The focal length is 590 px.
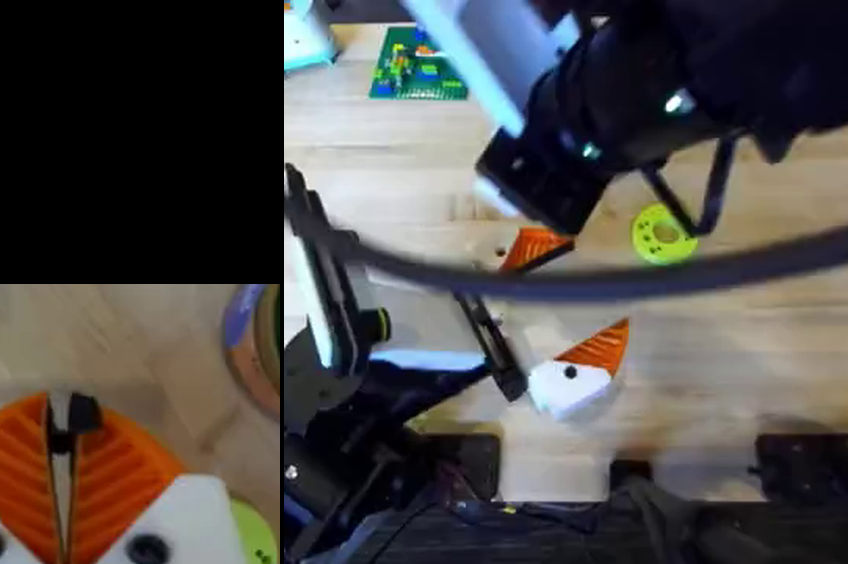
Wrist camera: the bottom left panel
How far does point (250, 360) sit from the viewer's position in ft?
1.348

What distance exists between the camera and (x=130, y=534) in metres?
0.147

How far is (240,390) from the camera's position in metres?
0.474

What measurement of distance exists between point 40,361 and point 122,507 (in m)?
0.289

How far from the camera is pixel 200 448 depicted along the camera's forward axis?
466 millimetres

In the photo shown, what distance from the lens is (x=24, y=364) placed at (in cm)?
42.8

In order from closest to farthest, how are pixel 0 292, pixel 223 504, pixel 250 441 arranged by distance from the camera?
1. pixel 223 504
2. pixel 0 292
3. pixel 250 441

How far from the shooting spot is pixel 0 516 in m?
0.148

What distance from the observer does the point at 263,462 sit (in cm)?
48.0

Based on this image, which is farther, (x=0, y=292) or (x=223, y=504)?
(x=0, y=292)

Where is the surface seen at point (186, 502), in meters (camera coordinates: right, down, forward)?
(0.012, 0.021, 0.159)

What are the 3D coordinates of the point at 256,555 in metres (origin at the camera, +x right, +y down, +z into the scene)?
(0.086, 0.099, 0.463)

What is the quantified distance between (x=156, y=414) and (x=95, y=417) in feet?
0.912

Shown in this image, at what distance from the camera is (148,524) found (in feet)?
0.493

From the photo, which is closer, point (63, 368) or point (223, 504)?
point (223, 504)

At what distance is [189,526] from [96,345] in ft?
1.009

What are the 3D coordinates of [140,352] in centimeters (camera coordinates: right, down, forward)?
(-0.1, -5.5, 45.2)

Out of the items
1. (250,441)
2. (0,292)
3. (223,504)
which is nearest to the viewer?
(223,504)

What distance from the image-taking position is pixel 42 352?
0.431m

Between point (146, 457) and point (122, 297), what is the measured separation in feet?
0.973

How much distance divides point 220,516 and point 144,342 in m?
0.312

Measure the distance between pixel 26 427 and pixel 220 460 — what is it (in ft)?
1.031
